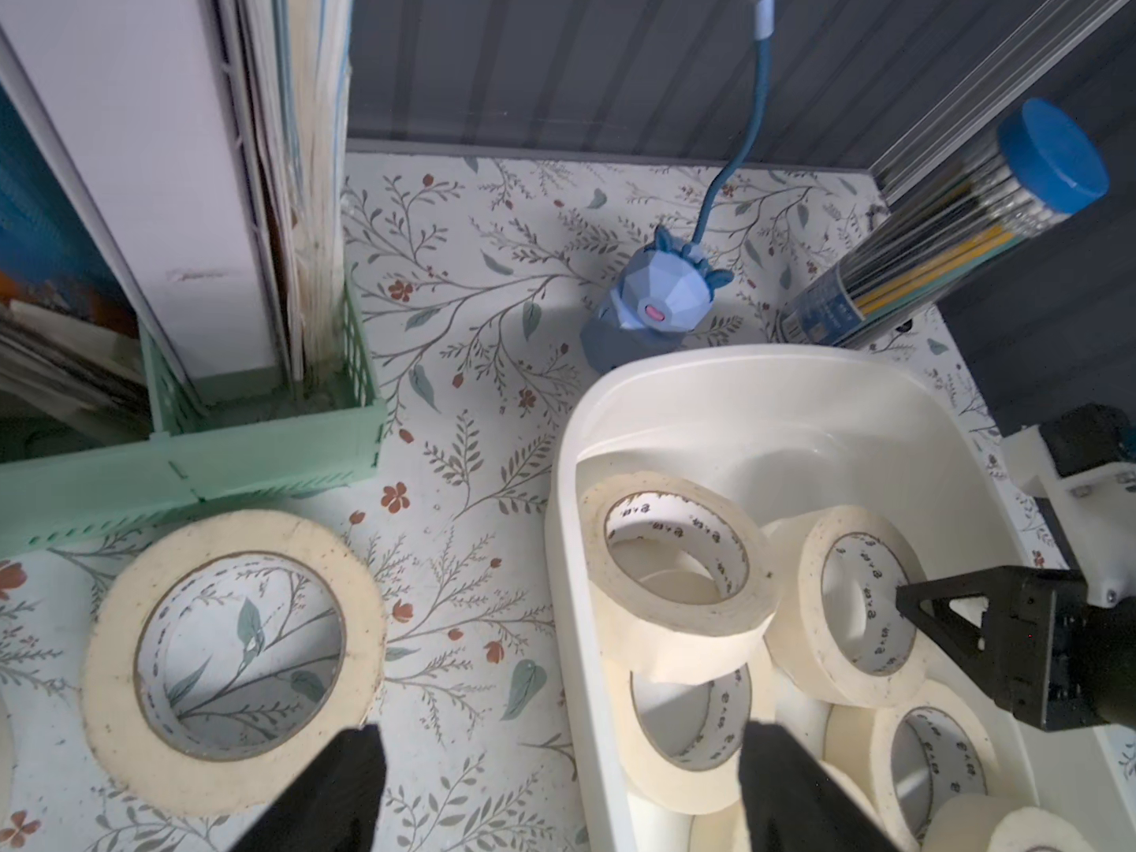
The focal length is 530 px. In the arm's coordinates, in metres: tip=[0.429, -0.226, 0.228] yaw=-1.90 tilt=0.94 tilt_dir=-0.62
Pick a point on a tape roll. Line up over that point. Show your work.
Tape roll: pixel (195, 775)
Going straight down, the gripper lands at: (412, 718)
Gap right in the image ≈ -0.086 m
Gap up in the image ≈ -0.017 m
Image right, in the arm's axes = (cos(yaw), sin(yaw)) = (cos(-1.90), sin(-1.90)) = (-0.323, -0.946)
Image up, in the arm's axes = (-sin(yaw), cos(yaw)) = (0.946, -0.323)
Move = gap right × image right + gap up × image up = -0.086 × (-0.323, -0.946) + (-0.017) × (0.946, -0.323) = (0.012, 0.087) m
Target = tip + move = (0.429, -0.226) + (0.012, 0.087) = (0.441, -0.139) m
Length of the move = √(0.012² + 0.087²) = 0.088 m
Lined up before the move (within 0.02 m)? 0.088 ≥ 0.02, so no
